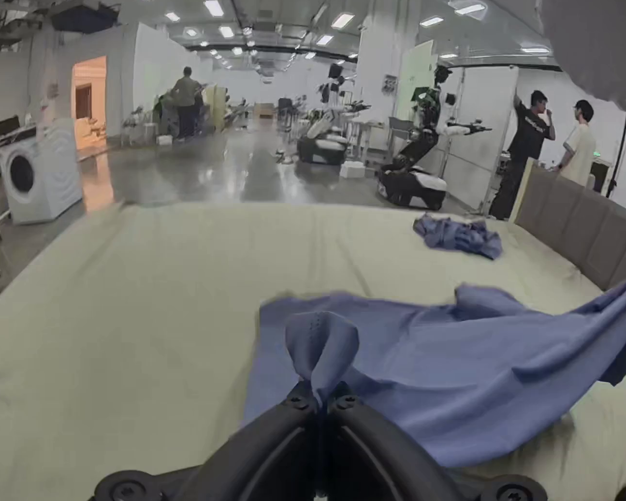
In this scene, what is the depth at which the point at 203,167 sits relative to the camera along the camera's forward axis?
3382mm

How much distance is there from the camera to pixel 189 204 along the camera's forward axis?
906mm

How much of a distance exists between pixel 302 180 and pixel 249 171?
68.7 cm

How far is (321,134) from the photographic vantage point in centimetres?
413.1

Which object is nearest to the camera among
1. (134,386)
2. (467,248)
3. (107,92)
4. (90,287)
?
(134,386)

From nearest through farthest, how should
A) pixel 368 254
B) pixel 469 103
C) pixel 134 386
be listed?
pixel 134 386 < pixel 368 254 < pixel 469 103

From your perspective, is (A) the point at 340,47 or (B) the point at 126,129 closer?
(B) the point at 126,129

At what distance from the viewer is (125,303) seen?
43.6 cm

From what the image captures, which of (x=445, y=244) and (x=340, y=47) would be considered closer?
(x=445, y=244)

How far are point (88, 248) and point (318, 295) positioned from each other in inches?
24.79

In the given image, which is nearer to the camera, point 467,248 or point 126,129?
point 467,248

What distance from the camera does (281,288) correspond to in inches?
21.24

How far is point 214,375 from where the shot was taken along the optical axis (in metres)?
0.339

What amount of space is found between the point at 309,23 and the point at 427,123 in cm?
607.8

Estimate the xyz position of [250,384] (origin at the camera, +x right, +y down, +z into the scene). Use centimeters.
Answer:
(-8.5, 17.8, 33.3)

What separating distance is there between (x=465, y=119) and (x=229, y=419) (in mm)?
3767

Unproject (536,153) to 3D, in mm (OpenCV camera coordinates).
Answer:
(2597, -1192, 2388)

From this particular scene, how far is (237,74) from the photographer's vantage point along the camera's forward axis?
6.138 metres

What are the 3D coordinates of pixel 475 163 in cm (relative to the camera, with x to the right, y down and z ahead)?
(189.9, -105.4, 276.9)

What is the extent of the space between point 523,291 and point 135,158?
5040mm

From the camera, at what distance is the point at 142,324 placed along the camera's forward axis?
0.400 m

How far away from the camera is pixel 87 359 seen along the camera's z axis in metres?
0.309

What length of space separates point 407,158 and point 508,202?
1.454 metres
